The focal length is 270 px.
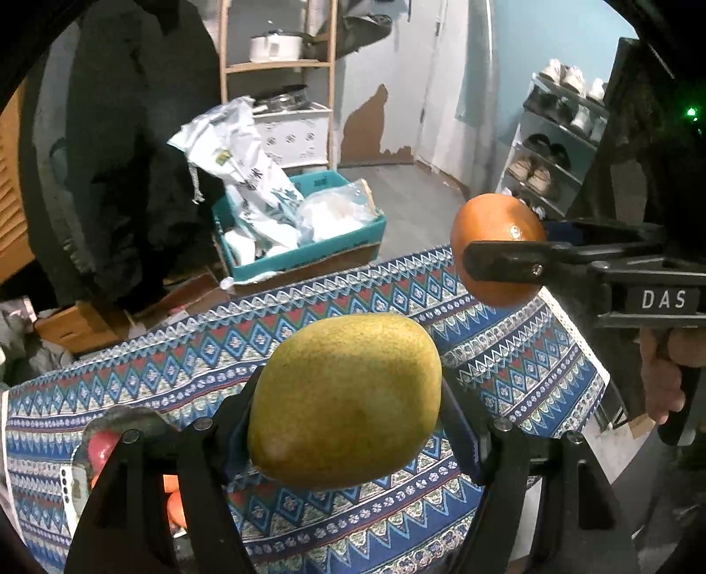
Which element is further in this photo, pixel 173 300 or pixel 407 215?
pixel 407 215

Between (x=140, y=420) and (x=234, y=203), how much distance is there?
40.7 cm

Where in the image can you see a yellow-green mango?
(346, 400)

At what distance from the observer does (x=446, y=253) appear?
0.479 meters

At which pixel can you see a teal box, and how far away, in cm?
(306, 251), 50.7 cm

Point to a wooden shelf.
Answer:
[277, 66]

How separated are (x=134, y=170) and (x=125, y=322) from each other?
574 millimetres

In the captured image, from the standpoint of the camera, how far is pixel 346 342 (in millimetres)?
84

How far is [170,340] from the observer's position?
31.6cm

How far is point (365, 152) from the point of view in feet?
5.204

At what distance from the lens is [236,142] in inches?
18.04

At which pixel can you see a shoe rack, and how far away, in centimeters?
(557, 146), 78.3 centimeters

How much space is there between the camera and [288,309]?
368 millimetres

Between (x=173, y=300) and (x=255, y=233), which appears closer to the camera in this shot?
(x=255, y=233)

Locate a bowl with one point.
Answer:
[132, 421]

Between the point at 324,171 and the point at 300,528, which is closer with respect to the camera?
the point at 300,528

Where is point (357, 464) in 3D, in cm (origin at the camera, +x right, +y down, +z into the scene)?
(0.2, 4.7, 6.6)

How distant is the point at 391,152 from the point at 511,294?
1.838 m

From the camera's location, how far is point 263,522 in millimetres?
187

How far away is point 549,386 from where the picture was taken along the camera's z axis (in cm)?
32.9

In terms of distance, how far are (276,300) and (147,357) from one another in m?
0.211

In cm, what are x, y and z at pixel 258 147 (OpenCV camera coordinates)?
(-20.9, -33.7, 51.6)

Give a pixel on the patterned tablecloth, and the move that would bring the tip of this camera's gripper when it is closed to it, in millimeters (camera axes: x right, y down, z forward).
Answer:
(309,309), offset (-58, -19, 246)
